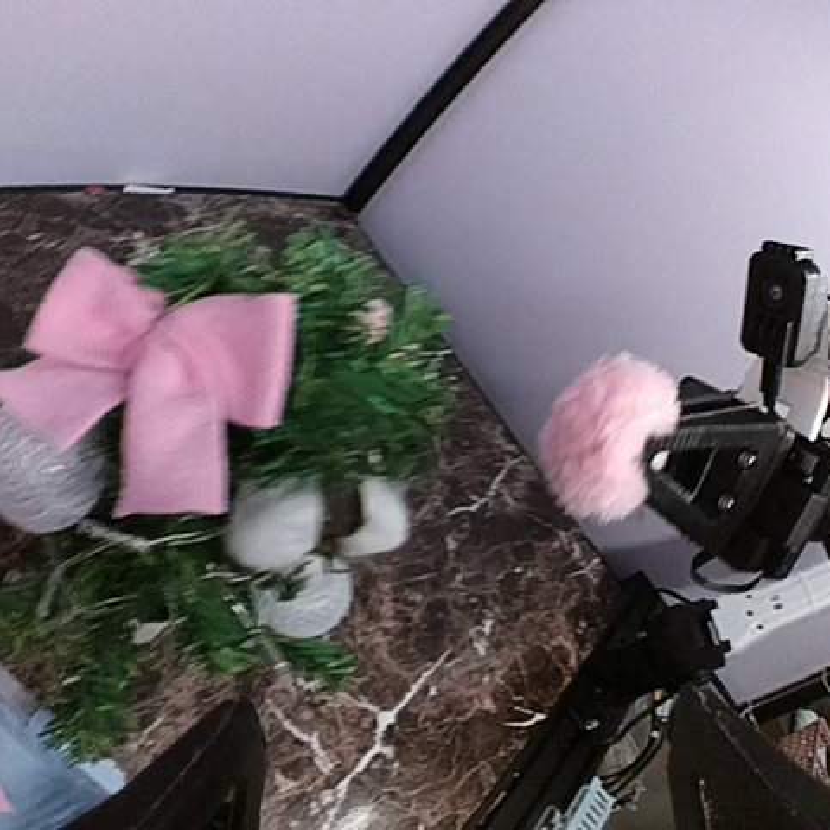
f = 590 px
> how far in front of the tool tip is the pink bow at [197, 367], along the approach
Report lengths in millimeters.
Around 102 mm forward.
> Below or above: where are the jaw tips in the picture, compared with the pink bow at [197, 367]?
In the picture, the jaw tips are below the pink bow at [197, 367].
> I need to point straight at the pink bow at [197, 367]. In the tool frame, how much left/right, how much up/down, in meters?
To line the gripper up with the pink bow at [197, 367] in its own frame, it should move 0.083 m to the left and 0.031 m up.
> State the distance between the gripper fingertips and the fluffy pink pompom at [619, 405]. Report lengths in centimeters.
The fluffy pink pompom at [619, 405] is 14.6 cm away.
